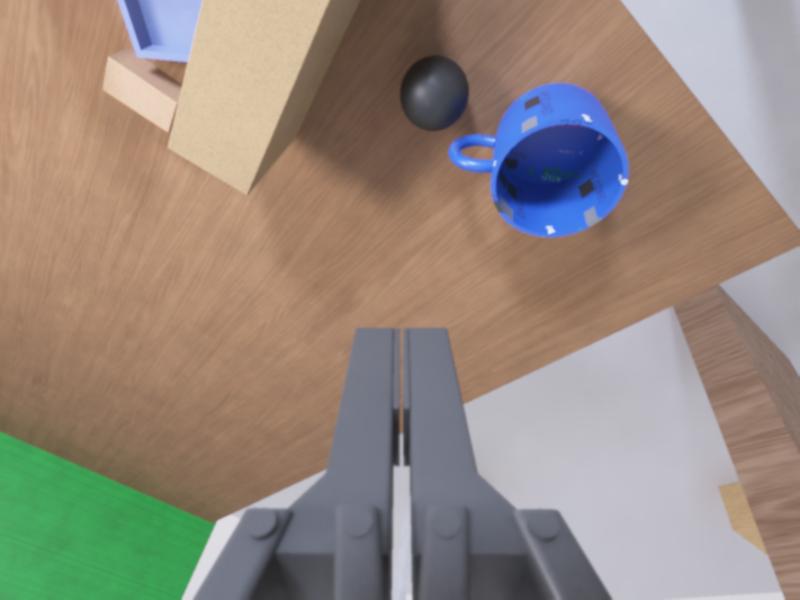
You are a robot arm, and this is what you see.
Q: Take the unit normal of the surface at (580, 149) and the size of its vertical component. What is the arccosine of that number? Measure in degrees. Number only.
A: 0
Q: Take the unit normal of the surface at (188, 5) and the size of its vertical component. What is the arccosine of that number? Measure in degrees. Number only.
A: 0
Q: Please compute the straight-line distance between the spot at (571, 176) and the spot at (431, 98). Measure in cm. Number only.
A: 16
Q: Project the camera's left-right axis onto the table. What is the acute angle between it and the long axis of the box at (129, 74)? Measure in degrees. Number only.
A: 35
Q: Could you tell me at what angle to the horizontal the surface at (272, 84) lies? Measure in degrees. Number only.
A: 0
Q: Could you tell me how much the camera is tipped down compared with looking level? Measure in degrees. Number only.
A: 45
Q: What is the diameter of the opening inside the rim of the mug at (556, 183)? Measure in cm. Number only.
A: 9
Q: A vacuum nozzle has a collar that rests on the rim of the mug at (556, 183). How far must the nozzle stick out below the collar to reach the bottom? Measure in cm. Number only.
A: 8
